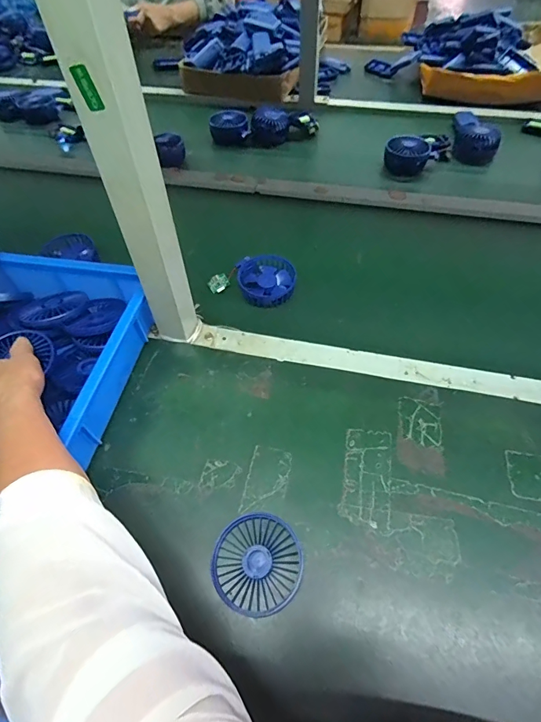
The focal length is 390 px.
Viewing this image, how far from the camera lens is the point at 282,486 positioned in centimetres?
42.9

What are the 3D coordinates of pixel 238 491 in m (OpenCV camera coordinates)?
(-0.034, 0.142, 0.427)

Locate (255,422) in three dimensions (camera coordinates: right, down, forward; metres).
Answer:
(-0.018, 0.073, 0.472)

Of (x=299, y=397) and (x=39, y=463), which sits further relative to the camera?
(x=299, y=397)

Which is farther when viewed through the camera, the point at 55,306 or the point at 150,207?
the point at 55,306

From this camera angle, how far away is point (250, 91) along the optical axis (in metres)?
1.07

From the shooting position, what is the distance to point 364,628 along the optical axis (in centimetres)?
35.7

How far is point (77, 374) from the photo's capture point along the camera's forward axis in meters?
0.48

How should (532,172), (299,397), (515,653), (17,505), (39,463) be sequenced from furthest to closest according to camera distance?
1. (532,172)
2. (299,397)
3. (515,653)
4. (39,463)
5. (17,505)

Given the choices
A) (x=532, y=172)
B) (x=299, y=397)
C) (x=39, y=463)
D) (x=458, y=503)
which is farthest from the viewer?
(x=532, y=172)

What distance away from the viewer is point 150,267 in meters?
0.43

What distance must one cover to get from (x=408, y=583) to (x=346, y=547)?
0.208 feet

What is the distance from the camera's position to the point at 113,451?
17.92 inches

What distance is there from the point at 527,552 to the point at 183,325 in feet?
1.48

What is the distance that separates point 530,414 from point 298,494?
0.952 feet

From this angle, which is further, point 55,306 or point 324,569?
point 55,306

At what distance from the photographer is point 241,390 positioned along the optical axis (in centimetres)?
49.6

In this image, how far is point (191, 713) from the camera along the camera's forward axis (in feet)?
0.56

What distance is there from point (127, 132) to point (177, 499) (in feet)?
1.15

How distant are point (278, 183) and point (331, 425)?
1.694ft

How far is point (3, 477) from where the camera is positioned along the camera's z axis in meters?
0.29

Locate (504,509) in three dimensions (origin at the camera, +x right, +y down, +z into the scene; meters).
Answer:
(0.242, 0.153, 0.406)

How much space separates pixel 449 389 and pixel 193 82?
102.6 centimetres
